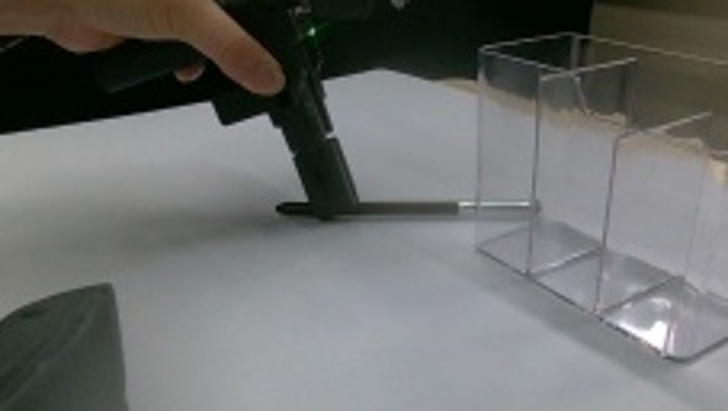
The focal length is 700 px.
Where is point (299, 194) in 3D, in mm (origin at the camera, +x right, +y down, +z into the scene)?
(-38, -6, 432)

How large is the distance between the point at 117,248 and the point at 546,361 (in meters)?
0.231

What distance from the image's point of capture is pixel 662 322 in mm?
257

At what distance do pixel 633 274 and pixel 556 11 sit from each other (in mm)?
1235

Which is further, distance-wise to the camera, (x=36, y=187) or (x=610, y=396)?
(x=36, y=187)

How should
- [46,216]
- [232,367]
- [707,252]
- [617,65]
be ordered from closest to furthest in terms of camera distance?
[707,252] < [232,367] < [617,65] < [46,216]

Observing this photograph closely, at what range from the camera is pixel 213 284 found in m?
0.332

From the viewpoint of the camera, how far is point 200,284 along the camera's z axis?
13.09 inches

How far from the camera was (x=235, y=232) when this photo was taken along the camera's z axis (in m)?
0.383

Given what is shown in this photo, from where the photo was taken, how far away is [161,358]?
0.278 metres

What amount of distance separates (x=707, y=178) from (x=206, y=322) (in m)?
0.206

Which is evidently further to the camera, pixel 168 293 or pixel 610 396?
pixel 168 293

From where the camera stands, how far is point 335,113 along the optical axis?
588 mm

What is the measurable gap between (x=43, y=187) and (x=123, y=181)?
4.9 cm

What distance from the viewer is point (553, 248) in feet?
0.980

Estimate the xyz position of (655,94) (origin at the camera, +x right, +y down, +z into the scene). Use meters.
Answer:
(0.126, -0.048, 0.299)

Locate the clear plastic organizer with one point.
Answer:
[649, 181]

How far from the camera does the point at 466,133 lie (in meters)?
0.528
